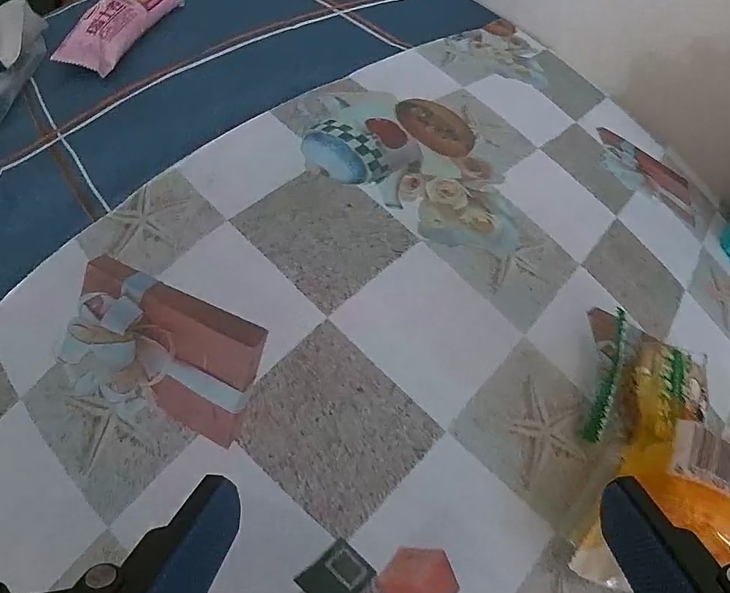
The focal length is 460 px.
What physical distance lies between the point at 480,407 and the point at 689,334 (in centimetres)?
15.8

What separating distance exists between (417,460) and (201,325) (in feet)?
0.338

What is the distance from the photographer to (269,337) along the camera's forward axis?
183mm

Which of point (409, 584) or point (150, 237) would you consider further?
point (150, 237)

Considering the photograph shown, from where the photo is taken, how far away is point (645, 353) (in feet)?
0.614

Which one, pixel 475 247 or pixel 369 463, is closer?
pixel 369 463

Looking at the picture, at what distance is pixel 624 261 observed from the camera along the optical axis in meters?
0.243

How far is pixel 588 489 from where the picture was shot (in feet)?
0.569

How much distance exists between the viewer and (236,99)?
246 mm

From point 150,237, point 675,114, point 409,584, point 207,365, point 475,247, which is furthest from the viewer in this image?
point 675,114

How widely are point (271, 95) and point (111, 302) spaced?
0.495 feet

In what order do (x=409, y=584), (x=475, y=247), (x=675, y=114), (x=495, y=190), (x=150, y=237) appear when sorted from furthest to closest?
(x=675, y=114), (x=495, y=190), (x=475, y=247), (x=150, y=237), (x=409, y=584)

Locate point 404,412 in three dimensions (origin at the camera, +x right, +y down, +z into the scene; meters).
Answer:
(0.015, 0.046, 0.178)

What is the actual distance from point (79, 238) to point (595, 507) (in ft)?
0.891

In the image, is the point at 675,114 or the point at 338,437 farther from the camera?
the point at 675,114

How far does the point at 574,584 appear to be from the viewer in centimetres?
15.1

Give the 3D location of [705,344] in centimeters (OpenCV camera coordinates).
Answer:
(21.2, 2.4, 22.7)

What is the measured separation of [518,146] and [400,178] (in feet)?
0.299

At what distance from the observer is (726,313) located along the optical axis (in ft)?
0.806

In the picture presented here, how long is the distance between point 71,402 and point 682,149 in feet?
1.513

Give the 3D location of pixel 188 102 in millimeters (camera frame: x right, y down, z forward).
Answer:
(-106, -117, 241)

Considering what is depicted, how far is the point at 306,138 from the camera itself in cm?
23.9

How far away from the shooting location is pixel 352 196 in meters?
0.225
